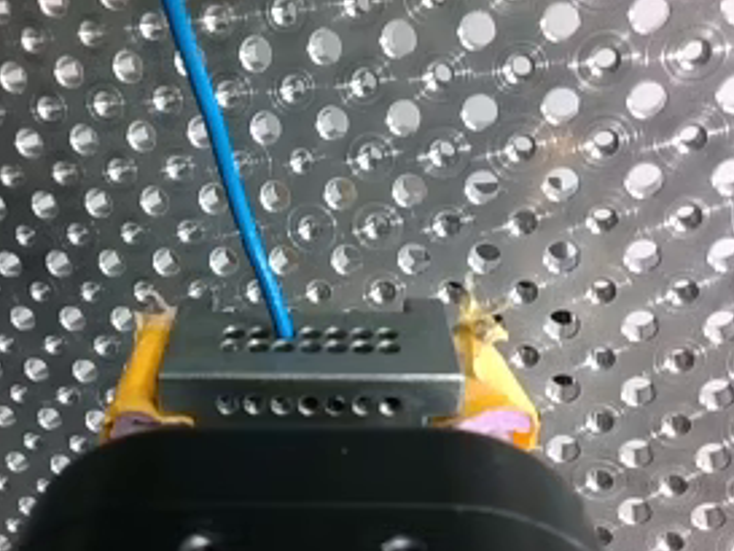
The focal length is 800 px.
Of pixel (219, 506) and pixel (576, 14), the one sitting further away is pixel (576, 14).
The 3D distance between pixel (219, 506) and pixel (369, 460) comes to 1.6 centimetres.
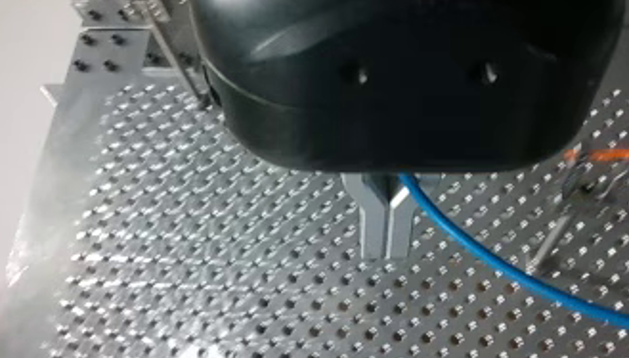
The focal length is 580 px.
Of pixel (163, 108) and pixel (477, 203), the one sitting further away is pixel (163, 108).
The 3D distance between pixel (56, 127) and pixel (597, 249) comes to 46.4 centimetres.
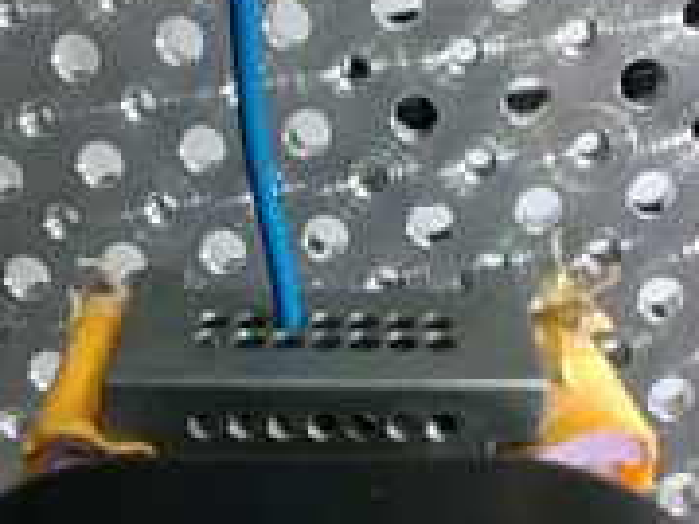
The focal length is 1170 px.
Of pixel (505, 115) and pixel (353, 342), the one sitting further away is pixel (505, 115).
The 3D distance between pixel (490, 150) and pixel (669, 275) comes to 4.0 centimetres.
